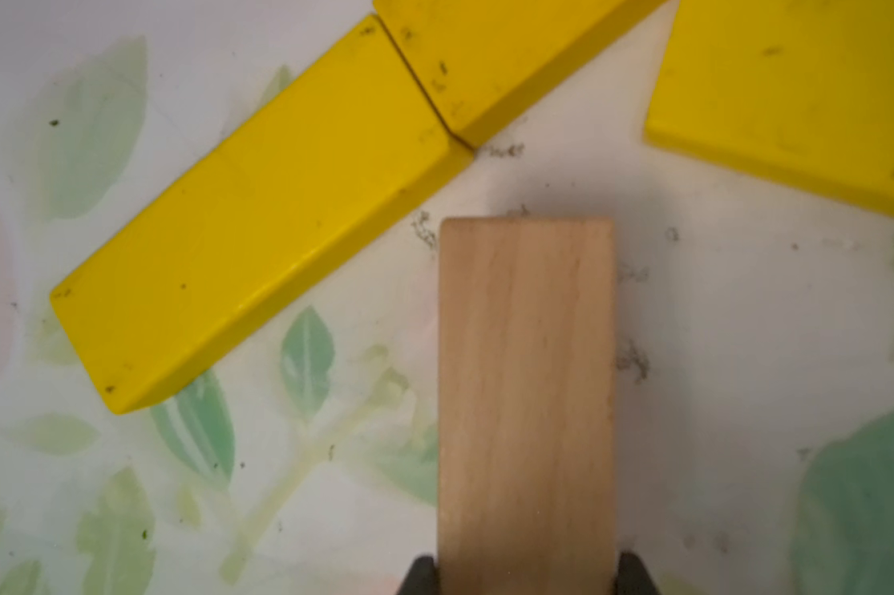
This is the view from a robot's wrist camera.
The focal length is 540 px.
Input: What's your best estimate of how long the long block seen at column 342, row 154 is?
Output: 3.6in
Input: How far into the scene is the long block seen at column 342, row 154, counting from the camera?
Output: 4.2in
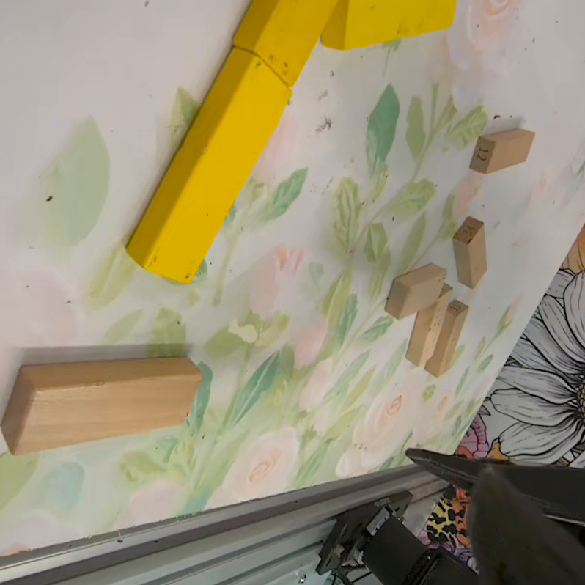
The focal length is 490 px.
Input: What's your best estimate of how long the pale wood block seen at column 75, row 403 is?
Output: 3.5in
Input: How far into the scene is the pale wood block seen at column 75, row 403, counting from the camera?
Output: 7.9in
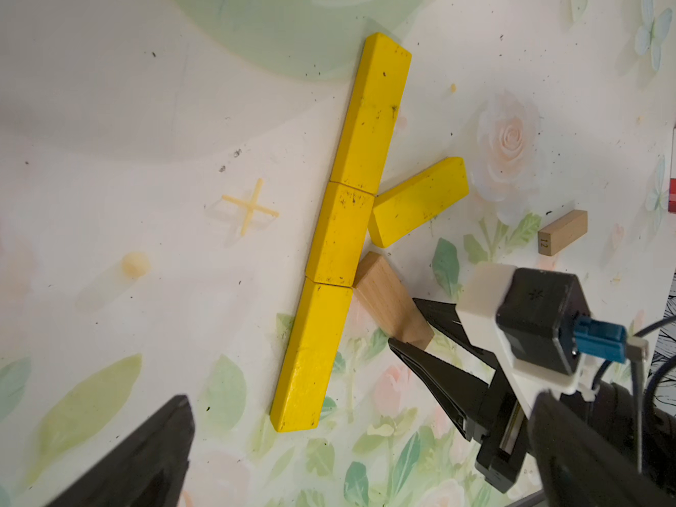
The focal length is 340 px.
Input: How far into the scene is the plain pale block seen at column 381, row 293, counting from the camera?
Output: 9.7in
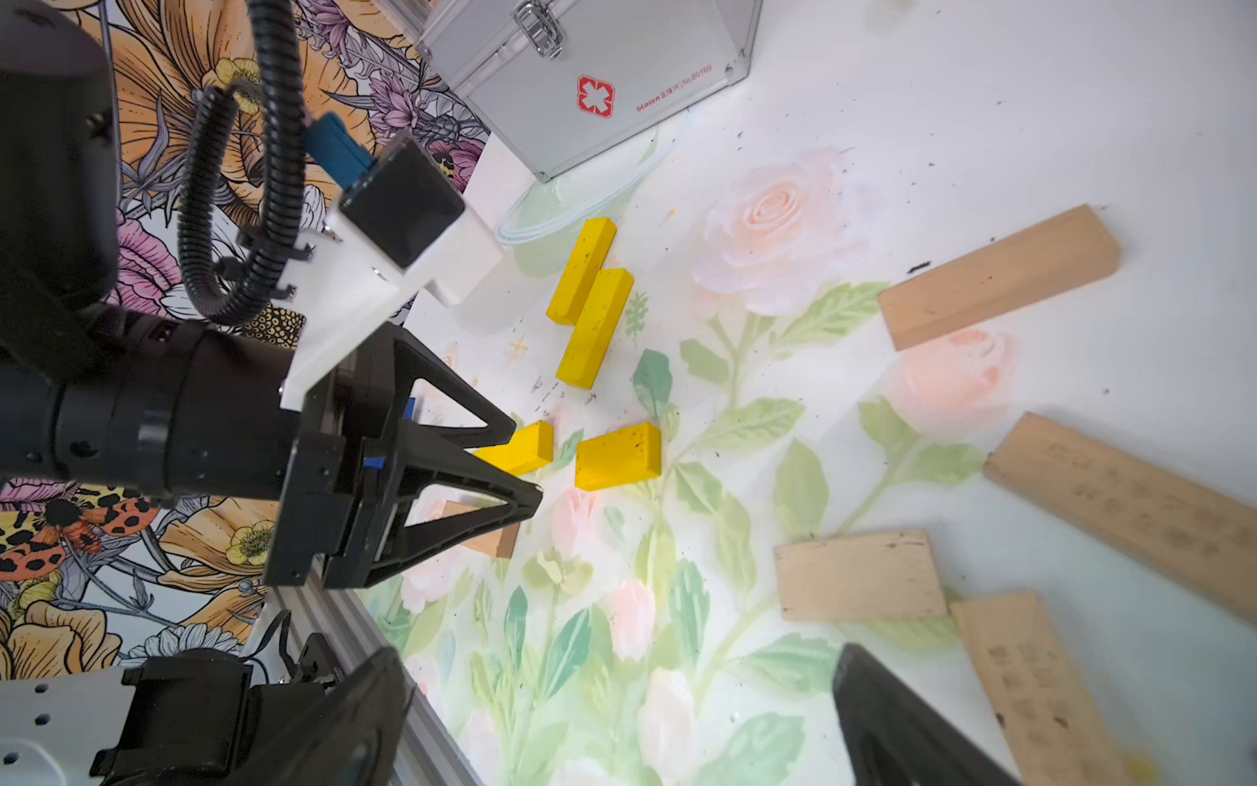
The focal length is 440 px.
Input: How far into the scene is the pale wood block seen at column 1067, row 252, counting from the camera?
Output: 6.8in
